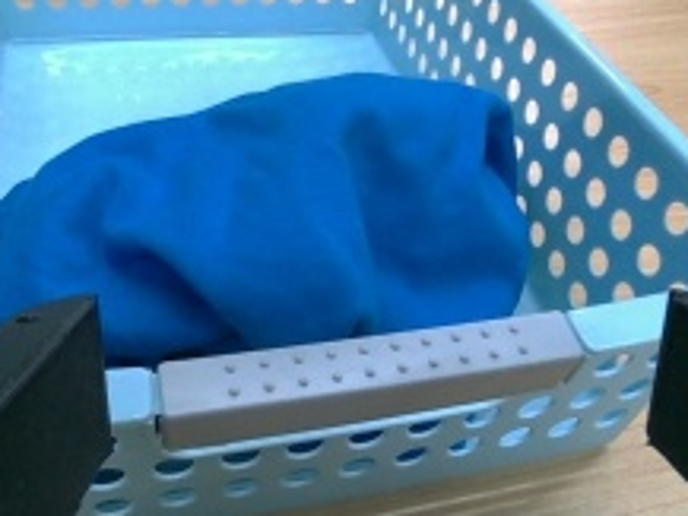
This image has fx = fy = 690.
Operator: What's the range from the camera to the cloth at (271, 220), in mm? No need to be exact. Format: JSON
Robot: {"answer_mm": 149}
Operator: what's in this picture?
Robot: A blue cloth bunched up inside a light blue perforated basket, seen between two dark gripper fingers.
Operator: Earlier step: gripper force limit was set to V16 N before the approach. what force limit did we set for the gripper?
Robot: The gripper force limit was set to V16 N.
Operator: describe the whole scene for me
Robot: A crumpled blue cloth sits in a light blue plastic basket with round holes in its sides. The basket has a grey handle with raised bumps on the near side and rests on a wood-look surface. Dark gripper fingers show at the left and right edges.
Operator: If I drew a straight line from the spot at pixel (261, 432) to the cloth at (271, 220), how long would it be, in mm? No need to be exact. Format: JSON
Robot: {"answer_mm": 49}
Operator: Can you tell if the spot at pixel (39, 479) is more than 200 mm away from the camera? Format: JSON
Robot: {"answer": false}
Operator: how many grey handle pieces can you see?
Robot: There is one grey handle piece in view.
